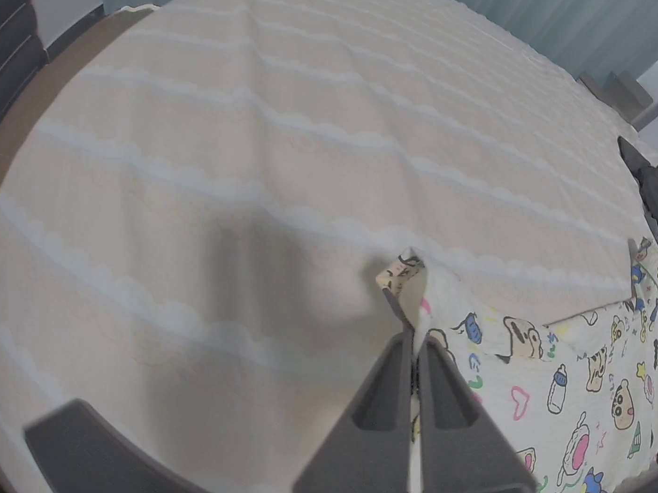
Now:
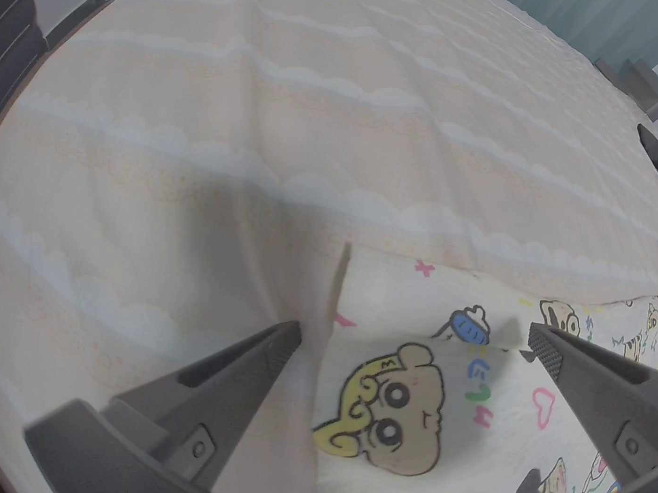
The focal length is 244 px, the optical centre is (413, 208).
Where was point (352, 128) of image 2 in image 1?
[337, 167]
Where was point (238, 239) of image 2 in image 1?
[253, 255]
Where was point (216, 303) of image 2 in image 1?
[238, 300]
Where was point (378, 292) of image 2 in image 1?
[355, 293]
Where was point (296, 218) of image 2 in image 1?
[295, 239]
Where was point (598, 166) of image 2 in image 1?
[565, 183]
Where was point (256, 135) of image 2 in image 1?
[263, 175]
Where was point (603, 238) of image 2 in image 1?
[563, 250]
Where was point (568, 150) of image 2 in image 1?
[533, 171]
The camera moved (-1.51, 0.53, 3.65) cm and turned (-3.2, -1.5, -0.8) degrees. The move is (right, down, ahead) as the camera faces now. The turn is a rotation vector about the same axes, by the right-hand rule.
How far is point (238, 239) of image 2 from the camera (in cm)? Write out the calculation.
Same point in image 1: (253, 255)
Lens distortion: too large to triangulate
Estimated depth ≈ 8.1 cm
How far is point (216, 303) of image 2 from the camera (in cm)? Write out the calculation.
Same point in image 1: (238, 300)
Lens distortion: too large to triangulate
Estimated depth ≈ 6.8 cm
